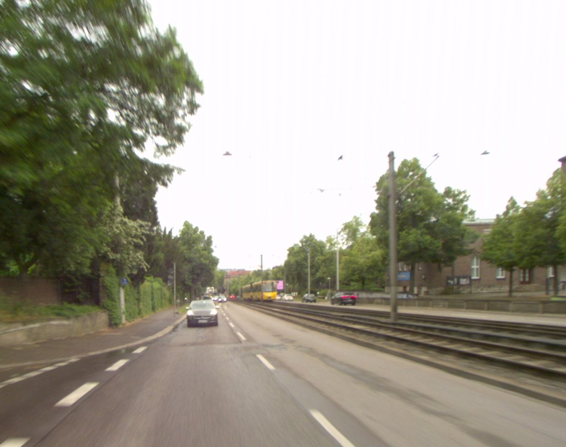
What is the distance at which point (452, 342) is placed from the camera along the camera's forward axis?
1351 cm

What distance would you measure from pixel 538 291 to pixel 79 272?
52.5 metres

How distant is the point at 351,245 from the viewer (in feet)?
235

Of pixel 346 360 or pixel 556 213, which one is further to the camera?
pixel 556 213

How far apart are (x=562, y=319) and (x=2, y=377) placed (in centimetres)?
2859

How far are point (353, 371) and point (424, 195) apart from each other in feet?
127

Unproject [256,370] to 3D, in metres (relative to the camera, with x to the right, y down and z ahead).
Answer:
(-0.64, 3.42, 8.72)

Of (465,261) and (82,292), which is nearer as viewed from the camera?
(82,292)

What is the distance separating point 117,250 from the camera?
18728 millimetres

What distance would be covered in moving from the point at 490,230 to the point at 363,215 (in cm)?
2336

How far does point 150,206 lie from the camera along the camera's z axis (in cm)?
2222

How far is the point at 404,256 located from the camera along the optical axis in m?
45.1

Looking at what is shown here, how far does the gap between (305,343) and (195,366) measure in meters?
5.41

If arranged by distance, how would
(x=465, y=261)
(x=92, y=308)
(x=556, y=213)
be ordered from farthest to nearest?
(x=465, y=261) > (x=556, y=213) > (x=92, y=308)

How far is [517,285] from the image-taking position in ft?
174

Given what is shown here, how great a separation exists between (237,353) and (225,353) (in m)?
0.37

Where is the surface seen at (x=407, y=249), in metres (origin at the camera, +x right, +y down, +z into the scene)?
(12.23, 3.02, 44.08)

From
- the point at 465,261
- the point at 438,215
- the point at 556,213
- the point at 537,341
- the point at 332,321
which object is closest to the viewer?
the point at 537,341

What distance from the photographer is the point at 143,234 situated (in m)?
19.2

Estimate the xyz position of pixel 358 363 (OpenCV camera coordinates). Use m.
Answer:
(1.80, 3.49, 9.75)

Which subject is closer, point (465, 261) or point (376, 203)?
point (376, 203)

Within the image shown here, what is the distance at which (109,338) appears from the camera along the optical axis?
13.8 m

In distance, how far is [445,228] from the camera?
4491 centimetres
